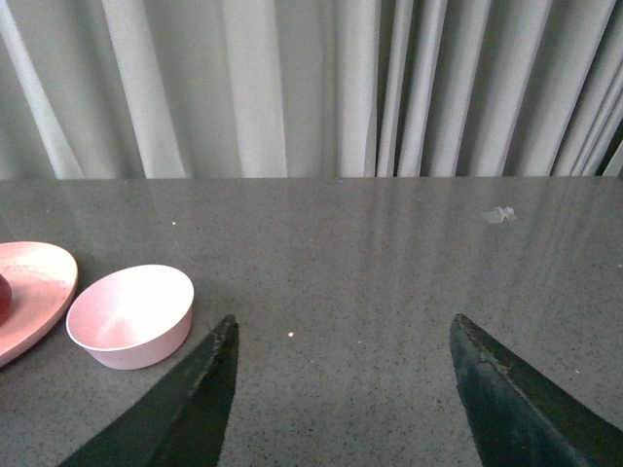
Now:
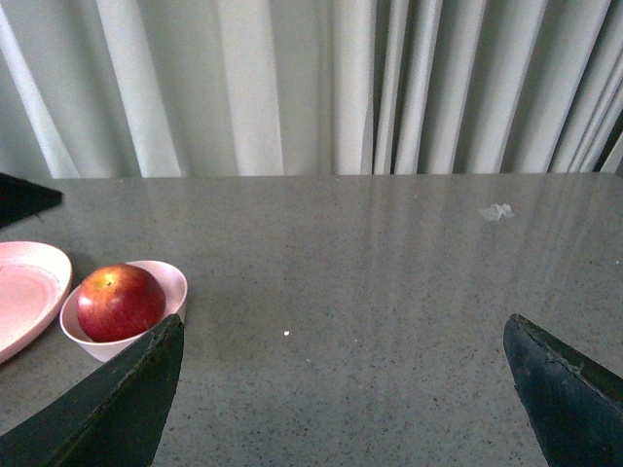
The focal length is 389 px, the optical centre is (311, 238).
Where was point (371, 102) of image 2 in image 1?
[375, 105]
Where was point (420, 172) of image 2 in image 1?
[423, 175]
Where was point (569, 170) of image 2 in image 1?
[572, 174]
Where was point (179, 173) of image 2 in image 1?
[183, 174]
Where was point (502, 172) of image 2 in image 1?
[505, 175]
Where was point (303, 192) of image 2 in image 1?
[306, 194]
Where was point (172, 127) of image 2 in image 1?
[177, 129]
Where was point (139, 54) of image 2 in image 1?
[145, 56]
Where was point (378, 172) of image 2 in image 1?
[381, 175]
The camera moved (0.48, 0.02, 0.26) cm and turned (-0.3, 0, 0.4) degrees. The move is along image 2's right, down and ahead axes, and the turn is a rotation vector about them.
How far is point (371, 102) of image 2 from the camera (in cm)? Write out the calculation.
Match in image 1: (375, 105)
Lens distortion: small
Without the rotation = (375, 105) rotated by (0.3, 0, -0.4) degrees = (374, 102)
Parallax in x = 374 - 371 = 3 px, too small to triangulate
Estimated depth ≈ 64.4 cm
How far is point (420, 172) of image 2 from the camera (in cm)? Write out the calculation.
Match in image 1: (423, 175)
Lens distortion: small
Without the rotation = (423, 175) rotated by (0.3, 0, -0.4) degrees = (423, 172)
Parallax in x = 423 - 420 = 3 px, too small to triangulate
Estimated depth ≈ 75.8 cm
